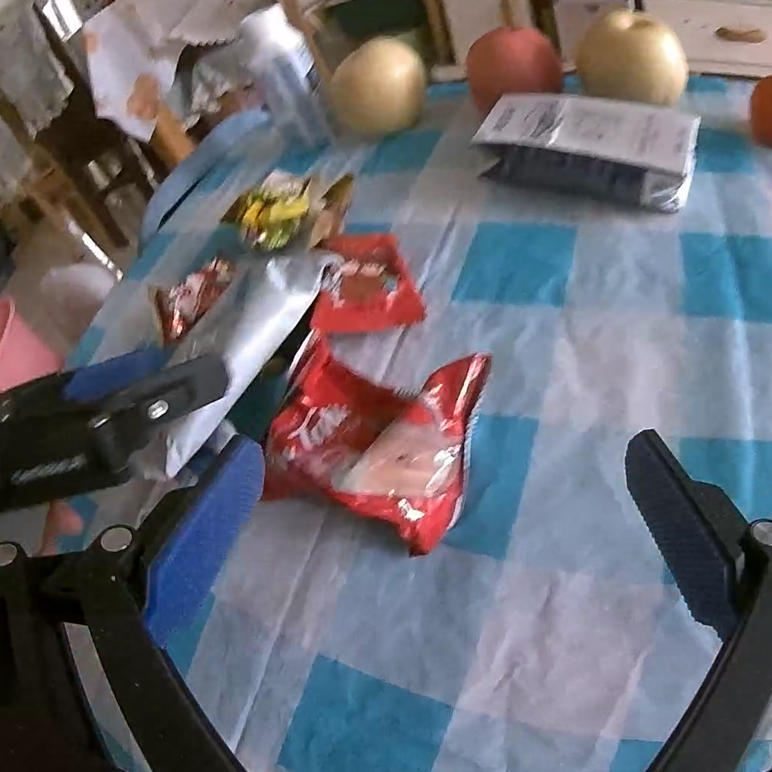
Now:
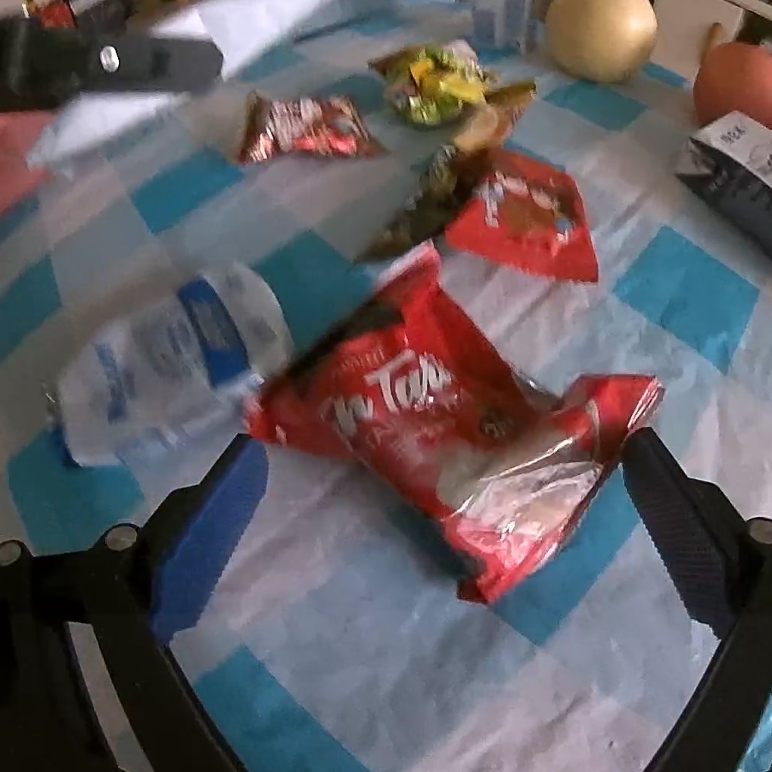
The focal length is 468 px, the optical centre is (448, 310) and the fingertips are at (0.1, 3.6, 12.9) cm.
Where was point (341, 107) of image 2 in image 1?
[215, 267]
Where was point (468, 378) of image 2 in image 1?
[363, 408]
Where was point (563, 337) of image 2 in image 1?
[429, 346]
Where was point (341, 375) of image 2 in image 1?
[276, 439]
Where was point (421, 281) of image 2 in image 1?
[315, 360]
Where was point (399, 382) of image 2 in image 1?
[313, 429]
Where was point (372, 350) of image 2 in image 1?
[292, 417]
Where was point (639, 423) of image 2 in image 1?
[475, 393]
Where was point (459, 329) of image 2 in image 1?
[346, 380]
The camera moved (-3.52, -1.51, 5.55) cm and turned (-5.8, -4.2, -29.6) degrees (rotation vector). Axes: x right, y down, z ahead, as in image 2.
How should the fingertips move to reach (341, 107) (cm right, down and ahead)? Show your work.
Match in image 1: (215, 267)
Lens distortion: too large to triangulate
Depth ≈ 21.8 cm
Right of the camera ≈ -5.5 cm
Down from the camera ≈ -10.4 cm
From the fingertips = (right, down, depth) - fingertips = (-5.5, -10.4, 21.8) - (0.1, 3.6, 12.9) = (-5.6, -14.0, 8.9) cm
If I closed now, would that point be between the fingertips? no
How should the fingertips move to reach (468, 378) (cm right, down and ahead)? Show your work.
Match in image 1: (363, 408)
Lens distortion: small
Without the rotation = (363, 408) rotated by (5.8, 4.2, 29.6) degrees = (373, 316)
Shift in x = 373 - 468 = -95 px
Pixels from centre = 373 - 448 = -75 px
Depth = (focal length · move right - pixels from centre · move ahead) / shift = (468 · (-3.52) - (-75) · 5.55) / (-95) = (-1647.36 - (-416.25)) / (-95) = -1231.11 / (-95) = 13.0 cm
Right of the camera = (x - centre x) · depth / focal length = (468 - 448) · 13.0 / 468 = 0.6 cm
Down from the camera = (y - centre y) · depth / focal length = (378 - 310) · 13.0 / 468 = 1.9 cm
From the fingertips = (right, down, depth) - fingertips = (0.6, 1.9, 13.0) - (0.1, 3.6, 12.9) = (0.5, -1.7, 0.1) cm
If I closed now, would that point be between the fingertips? maybe
